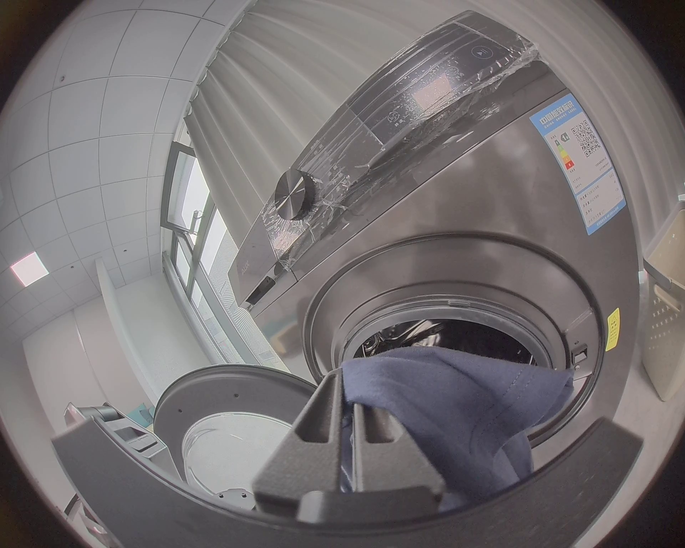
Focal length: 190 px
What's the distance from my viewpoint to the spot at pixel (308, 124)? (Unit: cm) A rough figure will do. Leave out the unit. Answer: 70
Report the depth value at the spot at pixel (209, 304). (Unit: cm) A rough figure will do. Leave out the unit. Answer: 221
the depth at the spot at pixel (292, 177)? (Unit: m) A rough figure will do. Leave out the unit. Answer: 0.19
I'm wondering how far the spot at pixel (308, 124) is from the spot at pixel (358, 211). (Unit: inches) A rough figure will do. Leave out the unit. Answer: 33
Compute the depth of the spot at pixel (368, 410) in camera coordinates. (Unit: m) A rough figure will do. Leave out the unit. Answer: 0.06
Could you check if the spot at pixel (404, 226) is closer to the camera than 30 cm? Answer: yes
